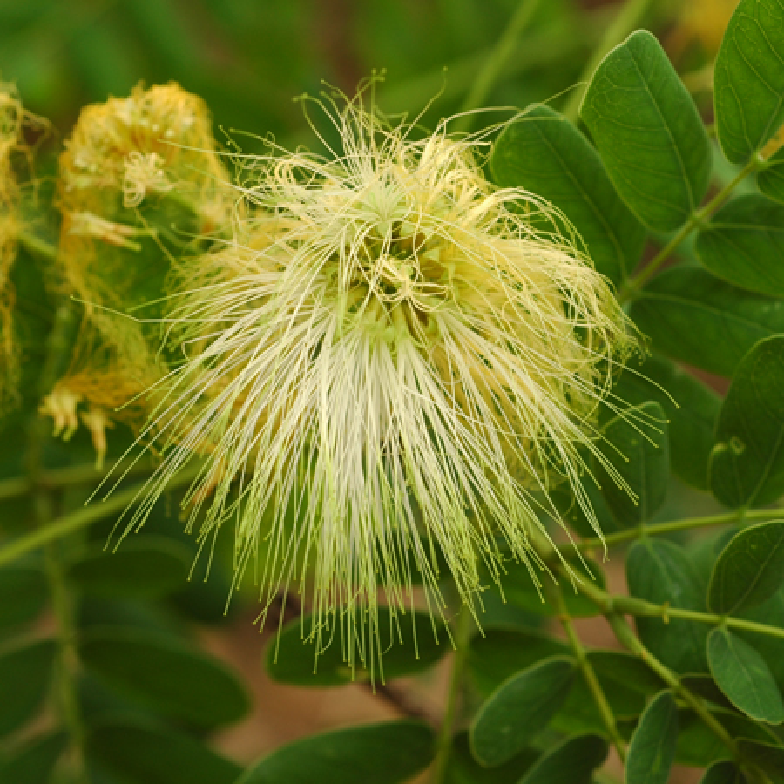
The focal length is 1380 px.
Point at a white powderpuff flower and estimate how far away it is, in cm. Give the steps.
Position in the image: (385, 375)
Endpoints: (307, 631), (459, 140)
Apparent size = √((459 − 307)² + (631 − 140)²) = 514 px
Real size ≈ 6.1 cm
Depth = focal length × real size / apparent size = 1380 × 6.1 / 514 = 16.4 cm
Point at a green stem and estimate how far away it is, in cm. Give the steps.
Position in the image: (589, 673)
Endpoints: (553, 588), (624, 762)
Apparent size = √((624 − 553)² + (762 − 588)²) = 188 px
Real size ≈ 2.3 cm
Depth = focal length × real size / apparent size = 1380 × 2.3 / 188 = 16.9 cm
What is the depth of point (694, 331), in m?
0.178
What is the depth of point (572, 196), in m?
0.171
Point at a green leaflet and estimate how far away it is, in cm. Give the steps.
Position in the image: (648, 133)
Endpoints: (621, 44), (676, 227)
Apparent size = √((676 − 621)² + (227 − 44)²) = 191 px
Real size ≈ 2.3 cm
Depth = focal length × real size / apparent size = 1380 × 2.3 / 191 = 16.6 cm
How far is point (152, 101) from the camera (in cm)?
18.5
